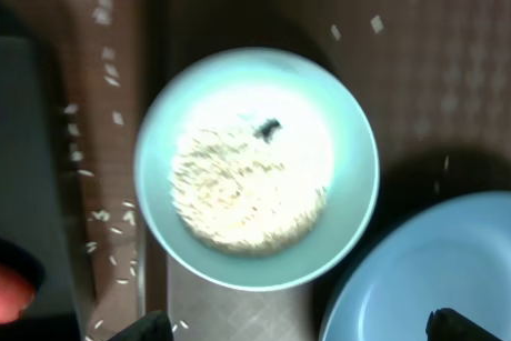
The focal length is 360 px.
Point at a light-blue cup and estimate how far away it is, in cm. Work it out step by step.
Position in the image: (246, 70)
Opposite edges: (170, 83), (343, 255)
Size in pixels = sqrt((343 - 170)^2 + (255 - 83)^2) = 244 px
True size: about 12.3 cm
Depth = focal length * true size / size in pixels = 360 * 12.3 / 244 = 18.1 cm
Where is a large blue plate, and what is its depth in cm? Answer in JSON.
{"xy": [490, 257], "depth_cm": 26.4}
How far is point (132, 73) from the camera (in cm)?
20.2
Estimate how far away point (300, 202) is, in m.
0.222
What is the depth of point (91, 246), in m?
0.215
